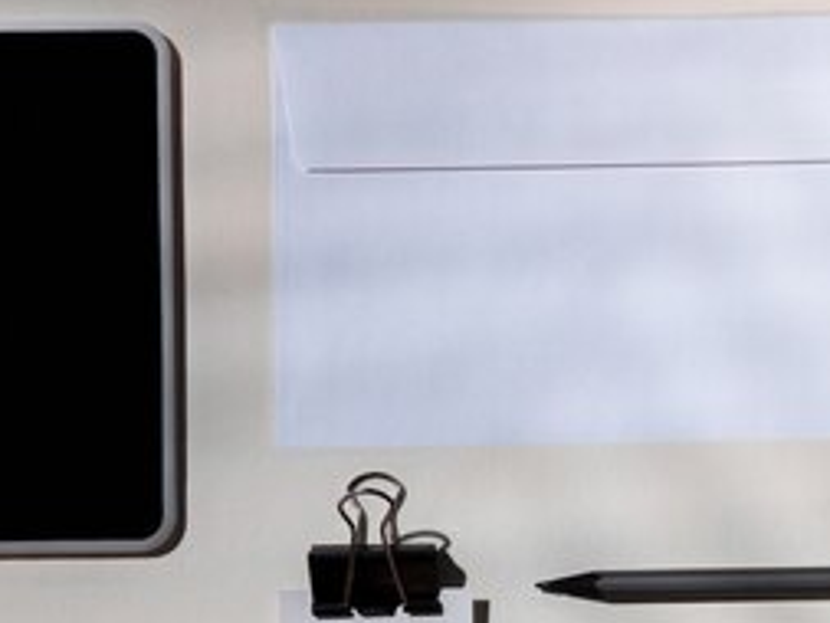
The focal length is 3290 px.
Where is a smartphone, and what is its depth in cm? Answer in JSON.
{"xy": [54, 293], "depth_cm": 86.2}
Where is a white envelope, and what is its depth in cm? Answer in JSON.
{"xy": [700, 227], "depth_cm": 86.5}
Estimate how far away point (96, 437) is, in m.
0.86
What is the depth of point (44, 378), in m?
0.86
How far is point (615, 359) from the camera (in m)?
0.87
